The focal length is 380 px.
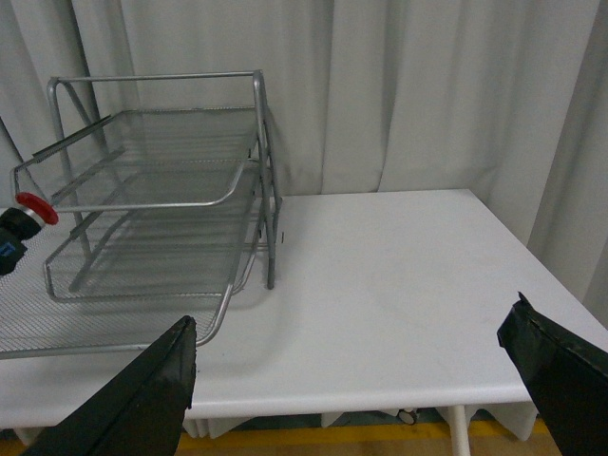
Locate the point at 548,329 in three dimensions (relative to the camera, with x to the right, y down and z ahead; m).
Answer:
(0.055, 0.022, 0.085)

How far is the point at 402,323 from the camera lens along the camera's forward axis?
1.508 ft

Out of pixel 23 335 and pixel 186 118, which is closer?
pixel 23 335

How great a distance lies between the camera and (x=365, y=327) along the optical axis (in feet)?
1.497

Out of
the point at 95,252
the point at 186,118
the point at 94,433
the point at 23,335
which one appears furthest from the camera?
the point at 186,118

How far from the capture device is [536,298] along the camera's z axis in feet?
1.625

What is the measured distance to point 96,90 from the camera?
0.633m

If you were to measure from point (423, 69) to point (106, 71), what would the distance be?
0.518 meters

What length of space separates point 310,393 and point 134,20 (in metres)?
0.592

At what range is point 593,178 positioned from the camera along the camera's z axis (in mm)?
675

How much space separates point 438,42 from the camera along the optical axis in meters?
0.602

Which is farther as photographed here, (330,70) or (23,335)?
(330,70)

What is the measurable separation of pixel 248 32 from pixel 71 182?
0.347 m

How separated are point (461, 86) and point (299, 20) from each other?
29.1 cm

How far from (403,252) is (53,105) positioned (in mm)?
545

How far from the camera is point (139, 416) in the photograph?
0.072 meters

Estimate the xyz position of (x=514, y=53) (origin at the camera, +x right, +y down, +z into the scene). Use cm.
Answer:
(35.0, -29.8, 62.4)

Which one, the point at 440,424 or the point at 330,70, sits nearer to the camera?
the point at 330,70

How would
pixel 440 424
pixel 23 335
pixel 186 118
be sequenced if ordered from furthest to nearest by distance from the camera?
pixel 440 424 → pixel 186 118 → pixel 23 335

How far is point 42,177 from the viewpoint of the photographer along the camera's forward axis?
0.469m

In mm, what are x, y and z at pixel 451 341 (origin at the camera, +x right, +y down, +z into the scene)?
(170, 126, 434)

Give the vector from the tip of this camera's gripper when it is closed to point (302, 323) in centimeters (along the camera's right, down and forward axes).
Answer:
(-1.0, 8.9, 36.4)

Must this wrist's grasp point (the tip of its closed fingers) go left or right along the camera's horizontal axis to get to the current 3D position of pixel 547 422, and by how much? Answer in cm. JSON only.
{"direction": "right", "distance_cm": 4.7}

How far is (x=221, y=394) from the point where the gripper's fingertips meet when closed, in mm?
328

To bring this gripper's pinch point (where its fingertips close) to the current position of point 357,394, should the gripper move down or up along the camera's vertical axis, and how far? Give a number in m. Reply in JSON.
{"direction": "down", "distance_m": 0.140}

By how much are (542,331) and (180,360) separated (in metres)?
0.083

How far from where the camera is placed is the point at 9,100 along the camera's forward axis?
64.2 cm
